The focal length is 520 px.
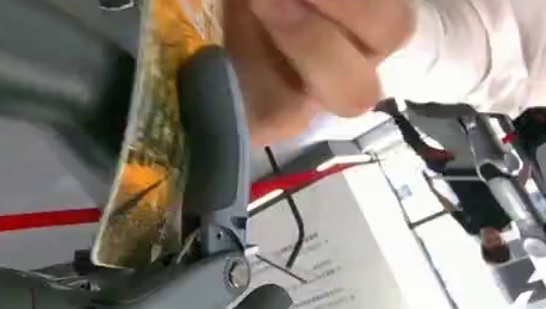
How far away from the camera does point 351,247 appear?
5.388 m

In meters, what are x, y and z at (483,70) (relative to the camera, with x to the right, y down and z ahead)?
(0.268, -0.108, 0.728)

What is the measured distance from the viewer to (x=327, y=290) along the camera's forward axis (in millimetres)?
5411

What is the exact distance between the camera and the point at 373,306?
206.97 inches

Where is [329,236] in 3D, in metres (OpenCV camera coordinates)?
(0.561, 0.853, 5.468)

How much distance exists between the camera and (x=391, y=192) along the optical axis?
547.6 centimetres

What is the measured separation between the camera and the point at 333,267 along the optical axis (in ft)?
17.797

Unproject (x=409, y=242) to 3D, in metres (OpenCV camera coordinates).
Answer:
(1.306, 0.870, 5.300)

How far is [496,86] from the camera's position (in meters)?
0.757

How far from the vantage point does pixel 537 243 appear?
191.9cm

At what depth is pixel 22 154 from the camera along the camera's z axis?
2648mm

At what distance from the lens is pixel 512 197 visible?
1960 mm
